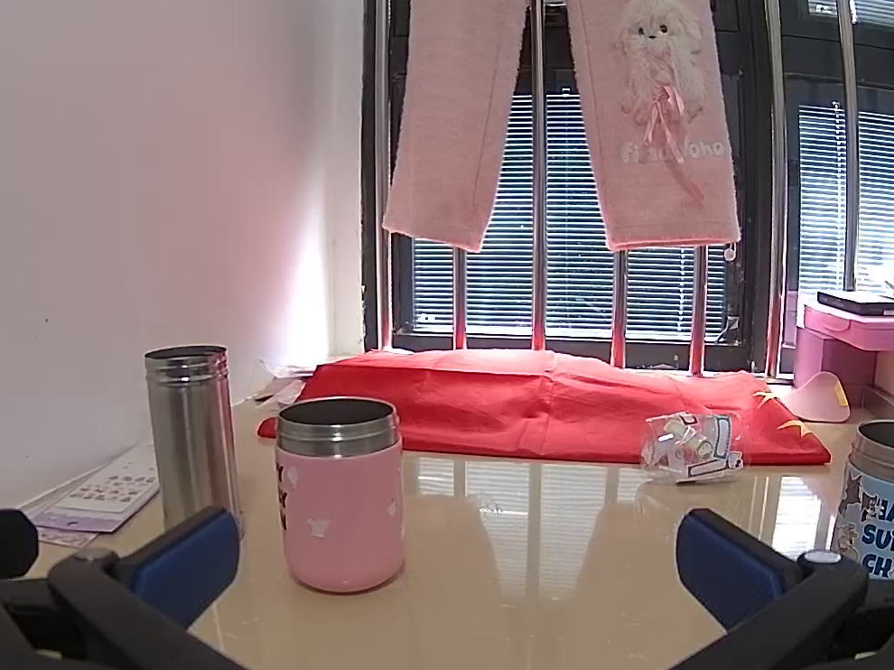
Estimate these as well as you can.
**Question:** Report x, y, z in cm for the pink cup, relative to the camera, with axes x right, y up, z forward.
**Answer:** -7.2, -5.8, 39.2

